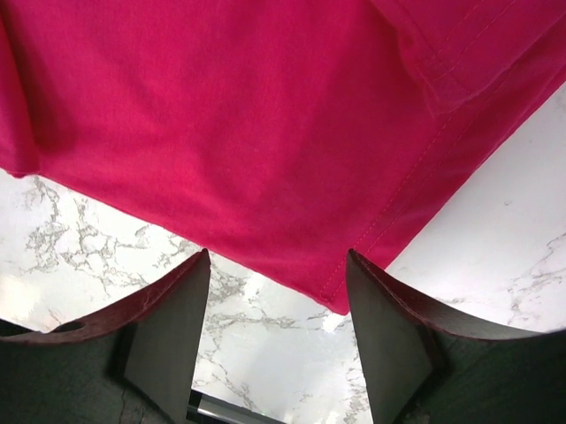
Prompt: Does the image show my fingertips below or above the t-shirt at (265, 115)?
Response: Below

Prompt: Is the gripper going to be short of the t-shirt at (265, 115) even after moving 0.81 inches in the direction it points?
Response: Yep

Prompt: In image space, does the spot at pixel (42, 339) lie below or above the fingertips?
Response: Below

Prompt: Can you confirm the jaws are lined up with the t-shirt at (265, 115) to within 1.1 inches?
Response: Nope

